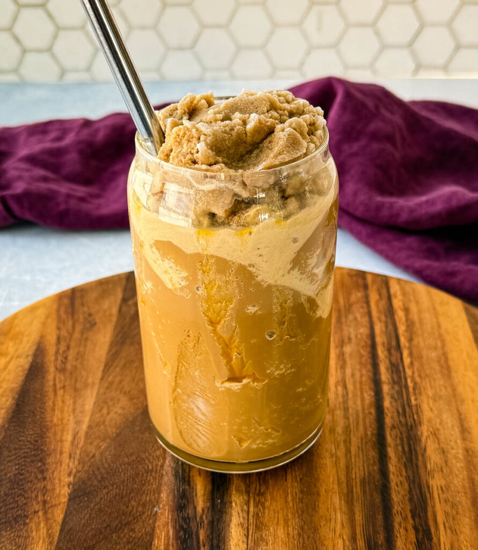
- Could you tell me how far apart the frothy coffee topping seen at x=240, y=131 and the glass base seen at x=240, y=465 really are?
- 5.4 in
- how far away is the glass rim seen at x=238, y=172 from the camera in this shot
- 13.8 in
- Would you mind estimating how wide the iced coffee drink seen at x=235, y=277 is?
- 2.8 in
